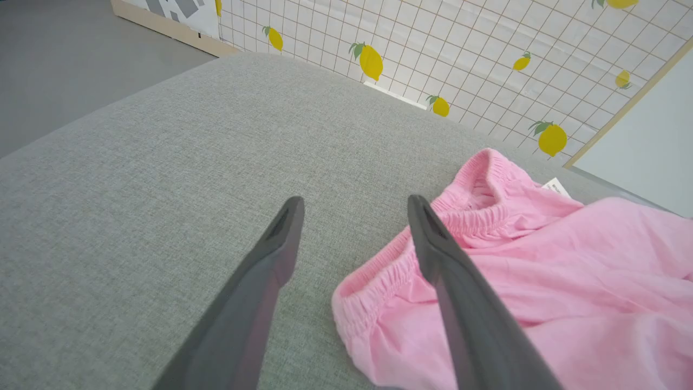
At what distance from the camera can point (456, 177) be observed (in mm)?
233

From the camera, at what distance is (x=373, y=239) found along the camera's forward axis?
0.188 metres

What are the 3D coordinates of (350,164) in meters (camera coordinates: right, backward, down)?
(0.004, -0.237, -0.018)

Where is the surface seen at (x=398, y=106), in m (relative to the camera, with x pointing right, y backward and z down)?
(0.069, -0.346, -0.103)

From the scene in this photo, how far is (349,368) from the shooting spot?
0.440ft

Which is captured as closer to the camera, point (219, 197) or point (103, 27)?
point (219, 197)

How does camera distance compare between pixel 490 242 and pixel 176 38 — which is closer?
pixel 490 242

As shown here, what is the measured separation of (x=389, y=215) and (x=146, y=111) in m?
0.242

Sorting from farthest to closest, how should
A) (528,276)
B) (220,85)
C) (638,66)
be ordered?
(638,66) → (220,85) → (528,276)

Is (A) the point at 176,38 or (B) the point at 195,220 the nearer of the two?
(B) the point at 195,220

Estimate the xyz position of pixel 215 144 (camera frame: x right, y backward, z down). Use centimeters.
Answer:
(-11.1, -22.3, -3.5)

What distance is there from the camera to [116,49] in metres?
0.963

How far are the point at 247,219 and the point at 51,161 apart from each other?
157mm

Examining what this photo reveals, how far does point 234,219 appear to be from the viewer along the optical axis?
0.177 meters

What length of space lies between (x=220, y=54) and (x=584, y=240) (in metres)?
1.199

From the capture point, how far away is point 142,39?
1032mm

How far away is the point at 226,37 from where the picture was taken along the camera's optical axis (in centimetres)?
96.1

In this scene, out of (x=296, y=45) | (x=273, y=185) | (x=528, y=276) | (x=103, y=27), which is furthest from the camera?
(x=103, y=27)

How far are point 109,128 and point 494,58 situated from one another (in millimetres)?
828

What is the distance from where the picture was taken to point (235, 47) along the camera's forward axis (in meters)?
0.962

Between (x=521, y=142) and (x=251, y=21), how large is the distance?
968mm

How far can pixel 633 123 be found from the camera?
2.524 ft

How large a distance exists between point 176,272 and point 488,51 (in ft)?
2.748
